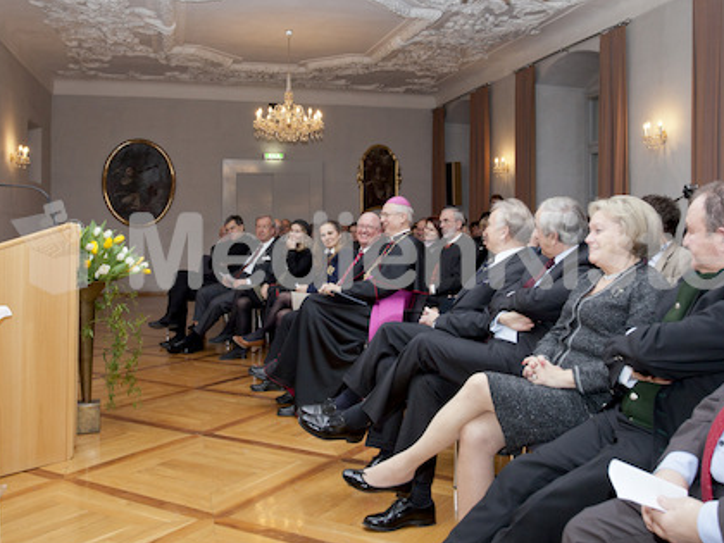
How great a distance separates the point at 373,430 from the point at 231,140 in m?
11.0

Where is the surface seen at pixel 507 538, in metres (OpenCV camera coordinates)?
(0.38, 0.70, 1.91)

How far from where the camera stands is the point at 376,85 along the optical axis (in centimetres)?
1322

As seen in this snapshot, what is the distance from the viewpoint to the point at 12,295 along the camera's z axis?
11.3 feet

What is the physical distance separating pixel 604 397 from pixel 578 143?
8.62 m

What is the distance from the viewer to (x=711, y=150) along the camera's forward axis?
6869mm

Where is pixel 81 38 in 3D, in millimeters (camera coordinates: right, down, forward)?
(-3903, -3245, 10062)

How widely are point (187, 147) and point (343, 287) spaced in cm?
922

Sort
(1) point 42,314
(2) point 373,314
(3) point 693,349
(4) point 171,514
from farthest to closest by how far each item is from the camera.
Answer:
(2) point 373,314 > (1) point 42,314 > (4) point 171,514 > (3) point 693,349

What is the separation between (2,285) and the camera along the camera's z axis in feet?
11.2

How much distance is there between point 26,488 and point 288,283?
3.78m

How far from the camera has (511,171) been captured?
428 inches

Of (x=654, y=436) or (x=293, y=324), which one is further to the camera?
(x=293, y=324)

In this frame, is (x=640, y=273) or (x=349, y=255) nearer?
(x=640, y=273)

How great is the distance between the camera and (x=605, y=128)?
8554 mm

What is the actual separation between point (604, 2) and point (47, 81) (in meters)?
9.10

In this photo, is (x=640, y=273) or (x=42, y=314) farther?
(x=42, y=314)

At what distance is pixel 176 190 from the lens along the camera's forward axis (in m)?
13.3

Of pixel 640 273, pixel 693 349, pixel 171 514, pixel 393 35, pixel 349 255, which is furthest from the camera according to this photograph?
pixel 393 35

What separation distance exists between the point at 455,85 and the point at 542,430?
36.6 ft

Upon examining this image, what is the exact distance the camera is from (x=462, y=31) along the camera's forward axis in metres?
9.58

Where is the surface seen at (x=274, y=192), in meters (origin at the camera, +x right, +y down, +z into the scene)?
(-1.66, -1.52, 13.79)

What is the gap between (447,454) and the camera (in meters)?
3.91
